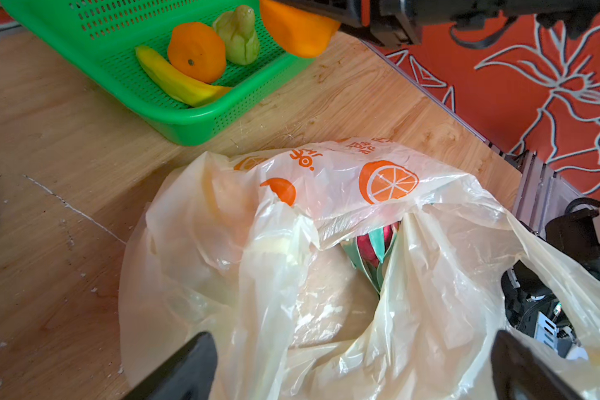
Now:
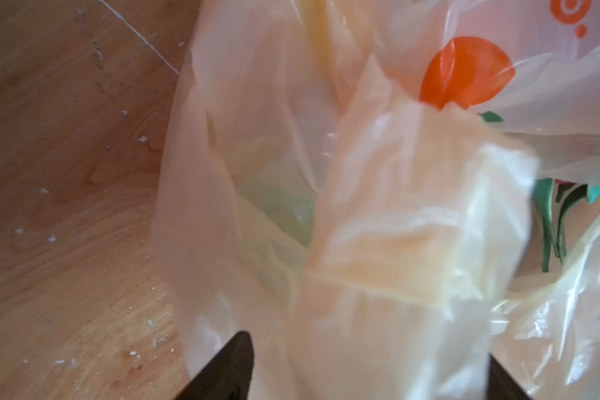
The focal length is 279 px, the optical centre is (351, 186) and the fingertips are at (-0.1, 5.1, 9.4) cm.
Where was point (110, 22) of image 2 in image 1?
[83, 223]
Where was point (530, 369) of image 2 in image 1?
[376, 377]
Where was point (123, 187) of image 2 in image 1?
[71, 328]
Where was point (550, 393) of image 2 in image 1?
[387, 385]
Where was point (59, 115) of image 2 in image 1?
[32, 286]
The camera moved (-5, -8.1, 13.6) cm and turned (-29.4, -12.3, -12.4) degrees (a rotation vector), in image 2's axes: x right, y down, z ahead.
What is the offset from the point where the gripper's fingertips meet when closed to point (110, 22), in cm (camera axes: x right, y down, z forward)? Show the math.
In image 1: (83, 223)
Lens distortion: small
Without the rotation = (83, 223) rotated by (29.4, 12.3, 12.4) degrees = (172, 29)
Disparity in x = 172 - 110 = 62 px
Pixels from centre = 172 - 351 = -179 px
Depth = (focal length * move right - pixels from centre * move ahead) / disparity = (279 * (-5) - (-179) * 13.6) / 62 = (-1395 - (-2434.4)) / 62 = 1039.4 / 62 = 16.8 cm
Right of the camera ~ -14.7 cm
Down from the camera ~ -9.3 cm
From the fingertips = (right, down, depth) - fingertips = (-14.7, -9.3, 16.8) - (-0.1, 5.1, 9.4) = (-14.6, -14.4, 7.4) cm
If I closed now, would that point be between the fingertips? no
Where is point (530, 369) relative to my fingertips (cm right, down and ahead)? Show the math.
In image 1: (376, 377)
Lens distortion: small
Without the rotation = (376, 377) rotated by (29.4, 12.3, 12.4) degrees = (407, 220)
Disparity in y = 220 - 369 = -149 px
Pixels from centre = 220 - 186 = 34 px
Depth = (focal length * move down - pixels from centre * move ahead) / disparity = (279 * (-8.1) - 34 * 13.6) / (-149) = (-2259.9 - 462.4) / (-149) = -2722.3 / (-149) = 18.3 cm
Right of the camera ~ 11.7 cm
Down from the camera ~ 11.3 cm
From the fingertips = (right, down, depth) - fingertips = (11.7, 11.3, 18.3) - (-0.1, 5.1, 9.4) = (11.8, 6.2, 8.9) cm
If I closed now, would that point be between the fingertips? no
